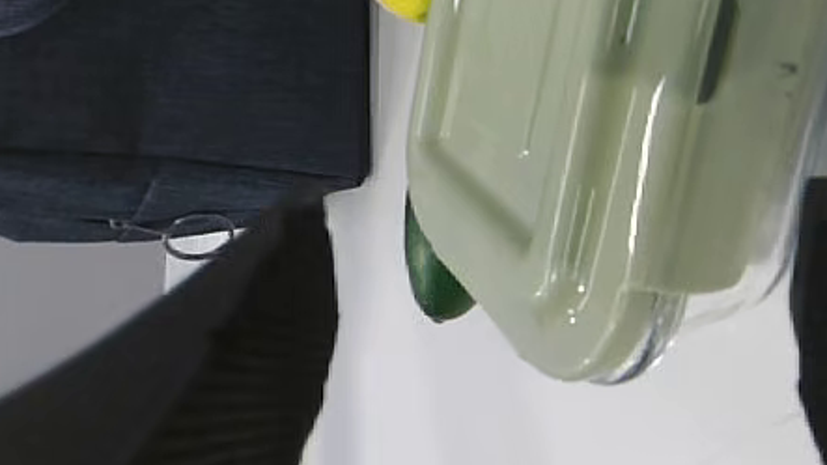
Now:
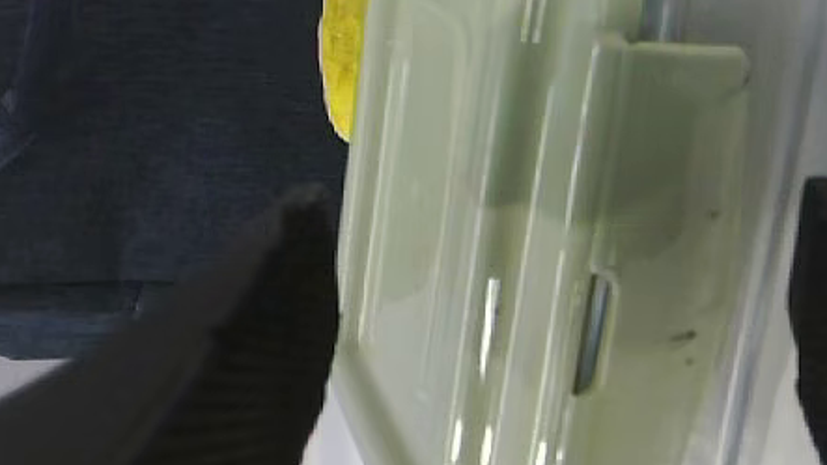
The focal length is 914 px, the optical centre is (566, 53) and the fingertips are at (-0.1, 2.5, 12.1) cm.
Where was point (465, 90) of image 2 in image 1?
out of view
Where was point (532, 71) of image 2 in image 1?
out of view
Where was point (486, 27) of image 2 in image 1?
out of view
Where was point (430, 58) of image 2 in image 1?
out of view
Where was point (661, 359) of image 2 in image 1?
[770, 83]
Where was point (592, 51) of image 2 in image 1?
out of view
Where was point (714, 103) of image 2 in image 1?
out of view
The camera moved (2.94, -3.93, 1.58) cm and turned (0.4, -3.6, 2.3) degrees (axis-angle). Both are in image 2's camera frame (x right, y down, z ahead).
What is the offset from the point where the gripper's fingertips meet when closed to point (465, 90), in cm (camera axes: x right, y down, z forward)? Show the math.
In image 1: out of view, so can't triangulate
Depth by eye ~ 14.9 cm
Right of the camera = (x - centre x) * depth / focal length = (465 - 566) * 14.9 / 914 = -1.6 cm
Down from the camera = (y - centre y) * depth / focal length = (90 - 53) * 14.9 / 914 = 0.6 cm
From the fingertips = (right, down, depth) - fingertips = (-1.6, 0.6, 14.9) - (-0.1, 2.5, 12.1) = (-1.5, -1.9, 2.8) cm
Is that point where the fingertips would close? no
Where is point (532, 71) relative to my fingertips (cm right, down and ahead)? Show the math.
In image 1: out of view, so can't triangulate
Depth by eye ~ 12.7 cm
Right of the camera = (x - centre x) * depth / focal length = (532 - 566) * 12.7 / 914 = -0.5 cm
Down from the camera = (y - centre y) * depth / focal length = (71 - 53) * 12.7 / 914 = 0.3 cm
From the fingertips = (right, down, depth) - fingertips = (-0.5, 0.3, 12.7) - (-0.1, 2.5, 12.1) = (-0.4, -2.2, 0.6) cm
Is that point where the fingertips would close? no
